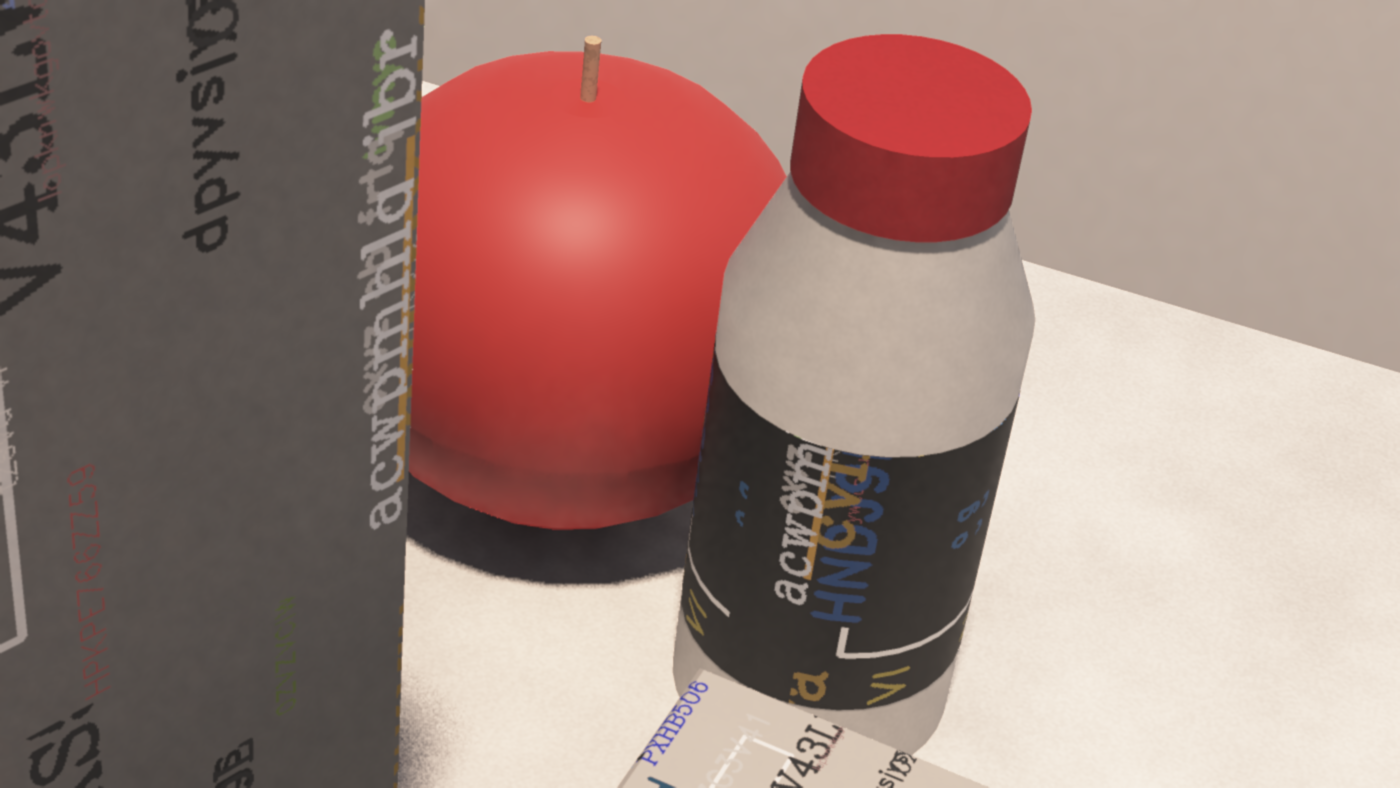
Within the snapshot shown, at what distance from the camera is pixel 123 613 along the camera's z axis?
24.3cm

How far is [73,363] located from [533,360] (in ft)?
0.45

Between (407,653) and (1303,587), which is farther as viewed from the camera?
(1303,587)

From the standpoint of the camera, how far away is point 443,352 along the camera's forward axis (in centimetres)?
35.5

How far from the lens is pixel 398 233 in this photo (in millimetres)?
244

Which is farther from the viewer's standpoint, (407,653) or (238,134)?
(407,653)

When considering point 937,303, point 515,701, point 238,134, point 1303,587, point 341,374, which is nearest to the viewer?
point 238,134

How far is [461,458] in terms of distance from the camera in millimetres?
365

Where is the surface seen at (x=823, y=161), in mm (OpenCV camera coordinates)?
(16, -30, 306)

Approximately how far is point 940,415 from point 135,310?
0.419 feet

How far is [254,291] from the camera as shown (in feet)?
0.76

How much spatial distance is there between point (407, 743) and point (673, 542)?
0.06 metres

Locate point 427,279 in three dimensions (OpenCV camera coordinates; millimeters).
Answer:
(-40, -17, 355)

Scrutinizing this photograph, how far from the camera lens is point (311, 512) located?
257mm

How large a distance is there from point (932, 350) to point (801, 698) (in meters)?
0.06

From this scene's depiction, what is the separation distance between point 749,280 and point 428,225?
0.06 metres

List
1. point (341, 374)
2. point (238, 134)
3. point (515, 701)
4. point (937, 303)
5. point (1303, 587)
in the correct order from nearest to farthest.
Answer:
point (238, 134) < point (341, 374) < point (937, 303) < point (515, 701) < point (1303, 587)

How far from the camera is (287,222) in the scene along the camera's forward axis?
0.23m

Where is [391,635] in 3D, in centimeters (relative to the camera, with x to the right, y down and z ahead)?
(-3.6, 2.8, 28.0)

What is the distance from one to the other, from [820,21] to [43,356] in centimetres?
57.5

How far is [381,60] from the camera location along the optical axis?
0.751 feet

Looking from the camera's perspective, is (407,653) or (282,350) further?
(407,653)

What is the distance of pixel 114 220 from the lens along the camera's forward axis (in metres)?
0.21
